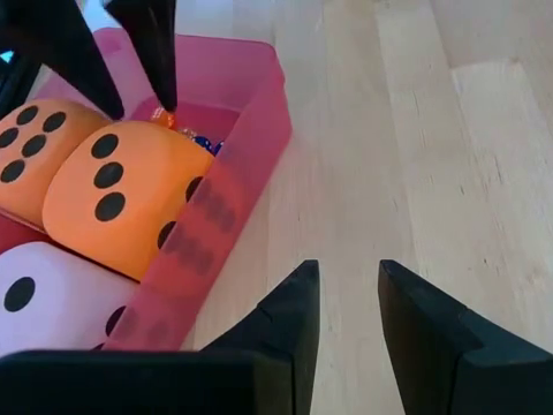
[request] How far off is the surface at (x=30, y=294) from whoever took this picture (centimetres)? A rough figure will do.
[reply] 19 centimetres.
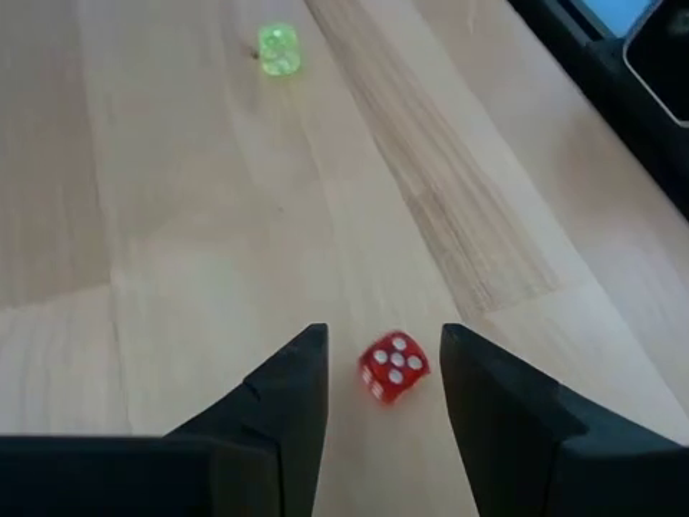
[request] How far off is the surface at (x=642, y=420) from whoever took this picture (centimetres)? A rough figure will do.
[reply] 15 centimetres.
